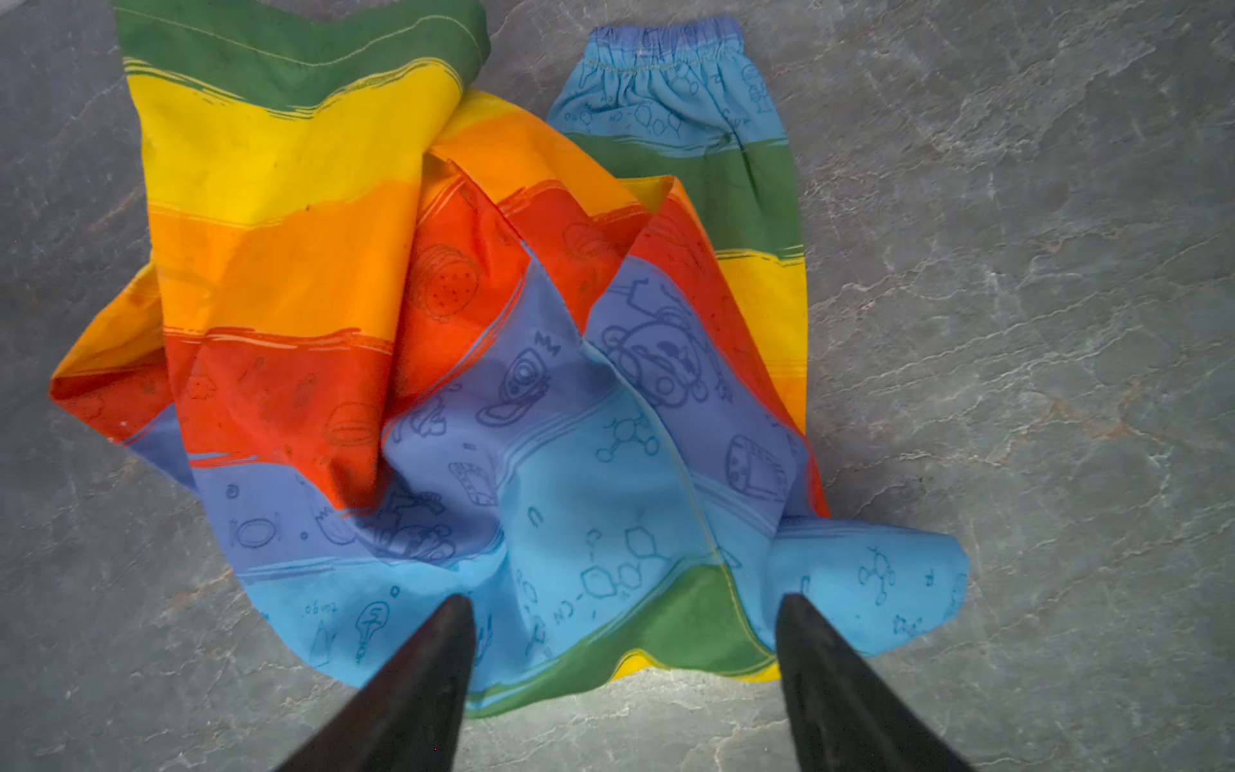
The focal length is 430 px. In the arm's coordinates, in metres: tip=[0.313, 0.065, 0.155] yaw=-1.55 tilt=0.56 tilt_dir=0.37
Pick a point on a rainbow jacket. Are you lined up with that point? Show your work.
Rainbow jacket: at (401, 301)
Spot straight below the gripper: (672, 486)
Error right in the picture ≈ -0.094 m
Error up in the picture ≈ 0.080 m
Picture right, in the arm's axes = (cos(yaw), sin(yaw)) = (cos(-1.55), sin(-1.55)) = (0.021, -1.000)
Picture up, in the arm's axes = (-sin(yaw), cos(yaw)) = (1.000, 0.021)
Move = error right × picture right + error up × picture up = -0.094 × (0.021, -1.000) + 0.080 × (1.000, 0.021) = (0.078, 0.096) m
Goal = tip + move = (0.313, 0.065) + (0.078, 0.096) = (0.391, 0.161) m
Length of the move = √(0.078² + 0.096²) = 0.124 m
Lined up (within 0.02 m)? 0.124 ≥ 0.02, so no
